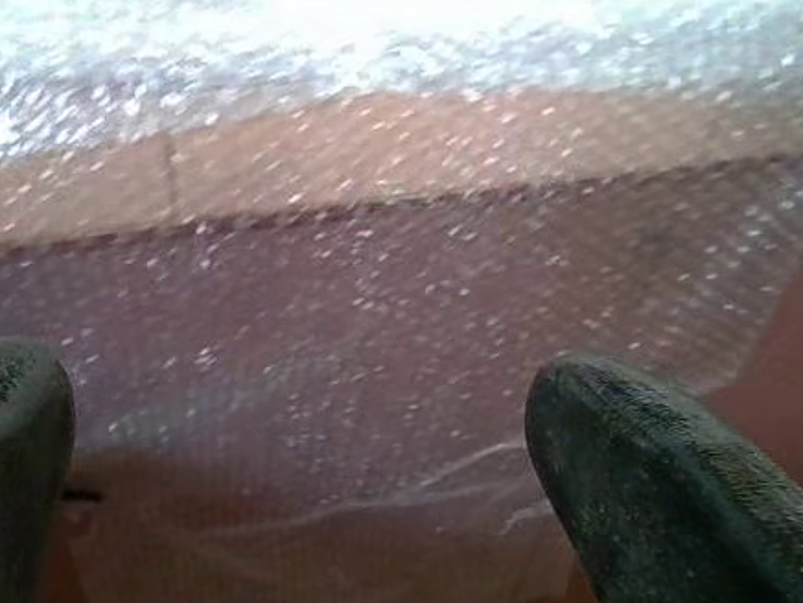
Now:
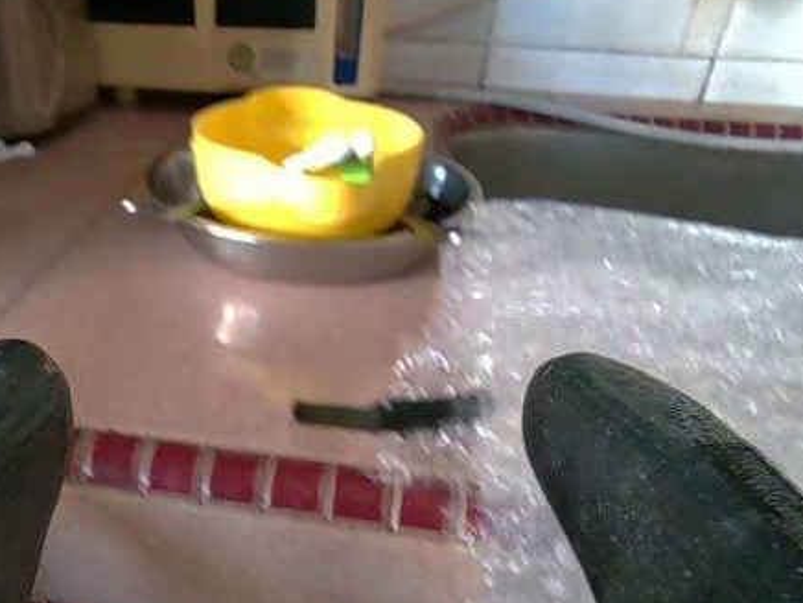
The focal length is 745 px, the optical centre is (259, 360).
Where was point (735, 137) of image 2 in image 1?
out of view
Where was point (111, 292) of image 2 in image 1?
out of view
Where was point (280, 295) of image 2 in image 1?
out of view
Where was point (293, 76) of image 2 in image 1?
out of view
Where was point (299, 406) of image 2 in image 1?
out of view
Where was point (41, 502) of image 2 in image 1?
on the gripper
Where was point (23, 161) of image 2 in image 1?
out of view
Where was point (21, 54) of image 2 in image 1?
out of view
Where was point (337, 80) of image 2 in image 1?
out of view
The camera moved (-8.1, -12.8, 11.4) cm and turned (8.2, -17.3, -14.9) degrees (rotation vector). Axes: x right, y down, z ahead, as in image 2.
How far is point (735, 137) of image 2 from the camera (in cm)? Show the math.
Match in image 1: out of view, so can't triangulate
Depth by eye ≈ 58.5 cm
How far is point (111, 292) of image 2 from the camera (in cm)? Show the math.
Match in image 1: out of view, so can't triangulate
Depth by eye ≈ 33.0 cm
